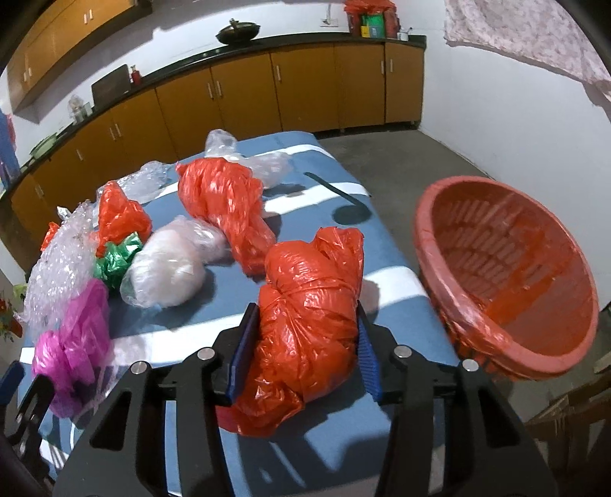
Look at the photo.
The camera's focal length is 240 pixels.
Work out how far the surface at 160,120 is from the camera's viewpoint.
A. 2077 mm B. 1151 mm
B
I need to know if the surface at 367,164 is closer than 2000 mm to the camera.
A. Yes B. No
A
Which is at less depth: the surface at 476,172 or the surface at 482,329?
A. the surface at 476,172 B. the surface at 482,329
B
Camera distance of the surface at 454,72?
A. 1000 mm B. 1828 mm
A
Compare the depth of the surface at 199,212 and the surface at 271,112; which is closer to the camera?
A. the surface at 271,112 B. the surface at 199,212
B
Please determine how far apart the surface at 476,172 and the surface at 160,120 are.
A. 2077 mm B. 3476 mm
A
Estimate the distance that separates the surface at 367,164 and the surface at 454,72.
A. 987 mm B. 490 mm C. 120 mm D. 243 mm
A
